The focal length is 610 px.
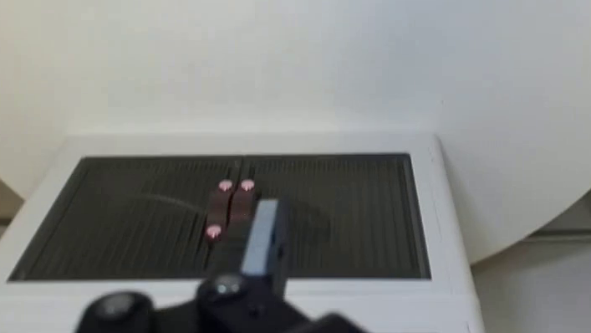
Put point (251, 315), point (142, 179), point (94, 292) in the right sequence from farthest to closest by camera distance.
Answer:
point (142, 179) > point (94, 292) > point (251, 315)

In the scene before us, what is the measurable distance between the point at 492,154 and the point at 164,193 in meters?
0.405

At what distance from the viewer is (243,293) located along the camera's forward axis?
0.113 meters

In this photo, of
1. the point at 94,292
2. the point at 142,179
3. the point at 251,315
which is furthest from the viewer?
the point at 142,179

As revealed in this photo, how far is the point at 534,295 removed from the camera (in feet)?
2.774

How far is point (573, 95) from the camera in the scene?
0.708 m

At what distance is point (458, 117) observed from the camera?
73.8cm

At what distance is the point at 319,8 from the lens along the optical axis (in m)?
0.671

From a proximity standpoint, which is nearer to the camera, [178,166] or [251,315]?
[251,315]

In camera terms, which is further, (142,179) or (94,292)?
(142,179)

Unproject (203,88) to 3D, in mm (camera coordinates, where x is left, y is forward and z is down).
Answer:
(109, 739, -94)

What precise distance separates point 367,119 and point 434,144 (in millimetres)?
90

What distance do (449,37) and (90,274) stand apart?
44.6cm

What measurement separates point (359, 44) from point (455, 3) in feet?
0.376

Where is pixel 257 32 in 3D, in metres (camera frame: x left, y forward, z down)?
(0.042, 0.692, -0.151)

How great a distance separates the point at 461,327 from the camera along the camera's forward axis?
480mm

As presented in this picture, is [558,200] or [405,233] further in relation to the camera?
[558,200]

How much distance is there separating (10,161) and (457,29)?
0.584 metres

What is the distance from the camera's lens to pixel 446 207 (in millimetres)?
605

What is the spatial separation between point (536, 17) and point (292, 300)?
1.338ft

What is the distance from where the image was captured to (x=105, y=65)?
2.393 ft

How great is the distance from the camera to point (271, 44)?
2.298ft

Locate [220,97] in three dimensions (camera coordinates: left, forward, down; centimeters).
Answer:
(9.0, 74.5, -8.3)
